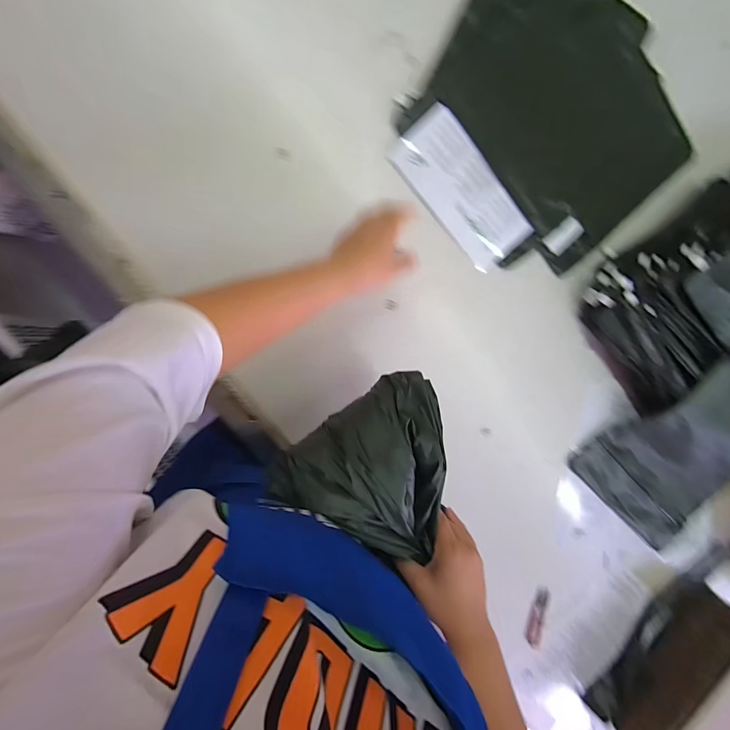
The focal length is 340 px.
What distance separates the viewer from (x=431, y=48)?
467mm

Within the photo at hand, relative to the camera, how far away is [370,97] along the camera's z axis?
1.608 ft

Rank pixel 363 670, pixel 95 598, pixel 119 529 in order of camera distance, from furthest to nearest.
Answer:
pixel 363 670
pixel 119 529
pixel 95 598

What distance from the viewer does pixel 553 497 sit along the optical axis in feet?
1.955

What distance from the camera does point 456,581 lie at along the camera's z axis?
0.366m

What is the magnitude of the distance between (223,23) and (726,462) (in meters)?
1.024

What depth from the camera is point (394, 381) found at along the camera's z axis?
406mm

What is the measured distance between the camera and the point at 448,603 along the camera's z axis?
0.361 metres

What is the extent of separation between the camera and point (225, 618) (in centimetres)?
17.6

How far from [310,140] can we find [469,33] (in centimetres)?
25.5

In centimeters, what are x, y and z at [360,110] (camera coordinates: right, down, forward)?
(-0.6, -36.8, 49.7)

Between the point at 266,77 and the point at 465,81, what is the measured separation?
10.85 inches

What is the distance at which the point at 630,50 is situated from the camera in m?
0.490

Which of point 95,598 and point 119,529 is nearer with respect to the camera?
point 95,598

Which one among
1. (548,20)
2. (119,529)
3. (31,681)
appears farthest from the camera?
(548,20)

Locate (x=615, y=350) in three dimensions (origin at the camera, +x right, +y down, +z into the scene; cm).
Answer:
(40.1, -2.3, 55.1)

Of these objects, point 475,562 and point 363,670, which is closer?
point 363,670

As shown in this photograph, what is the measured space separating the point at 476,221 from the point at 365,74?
0.256m

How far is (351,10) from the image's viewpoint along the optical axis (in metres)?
0.459

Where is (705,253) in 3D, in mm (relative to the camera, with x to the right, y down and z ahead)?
(490, -160, 495)

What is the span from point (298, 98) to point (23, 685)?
2.029 ft

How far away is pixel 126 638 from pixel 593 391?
2.100ft

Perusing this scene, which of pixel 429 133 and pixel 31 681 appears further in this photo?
pixel 429 133
